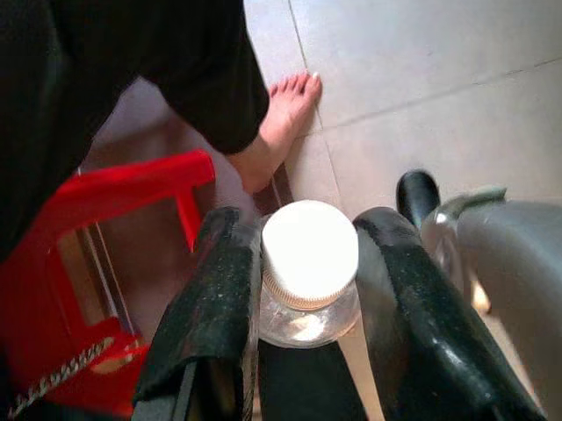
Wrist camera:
Q1. Tell me the distance from the viewpoint to the white-capped bottle near (x=309, y=263). (in mm)
A1. 89 mm.

Q2. What is the distance between the camera and the spot at (x=484, y=101) (mm)?
A2. 584 mm.

Q3. Give the depth of the spot at (x=546, y=139) relative to the camera. (in mm)
A3. 573 mm.

